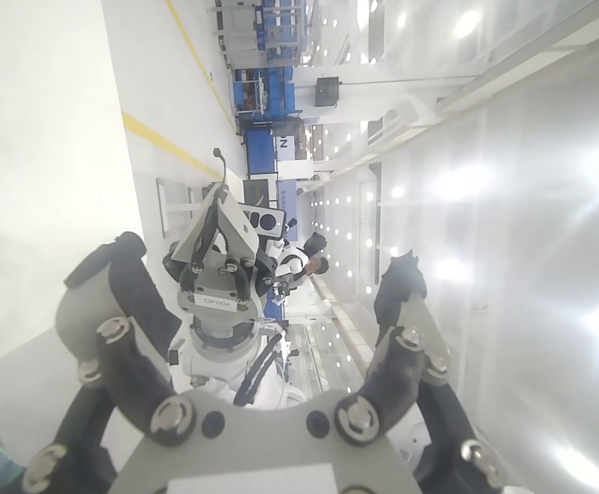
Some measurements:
Q: I'd like to know the distance between the spot at x=148, y=121 and the spot at x=316, y=203. I need it in centimeters. Answer in a sentence.
A: Measured point to point, the spot at x=148, y=121 and the spot at x=316, y=203 are 573 centimeters apart.
Q: How far off is the spot at x=30, y=307 from whoever took this picture, in centimeters? Answer in a sentence.
A: The spot at x=30, y=307 has a depth from the camera of 27 centimeters.
Q: Quick one: the spot at x=148, y=121 nearer the lens than the spot at x=312, y=296? Answer yes or no.
A: Yes.
